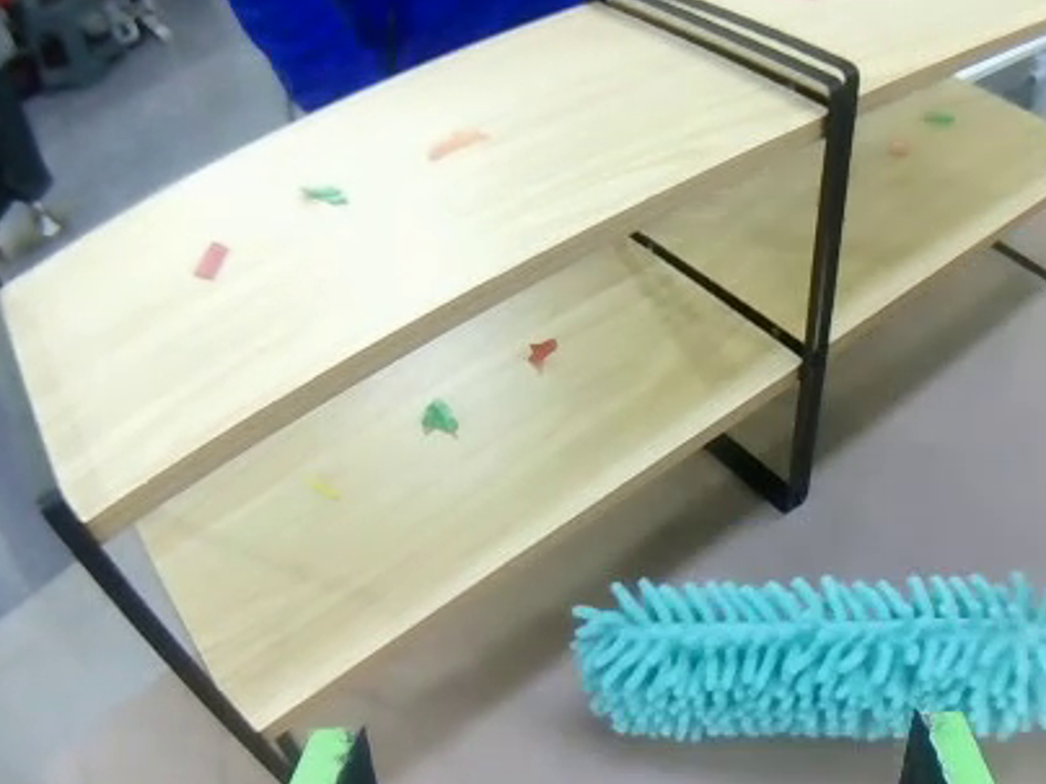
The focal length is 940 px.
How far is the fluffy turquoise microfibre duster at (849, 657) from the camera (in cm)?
52.8
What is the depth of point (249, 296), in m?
0.374
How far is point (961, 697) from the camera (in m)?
0.473
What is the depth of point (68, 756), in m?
0.599
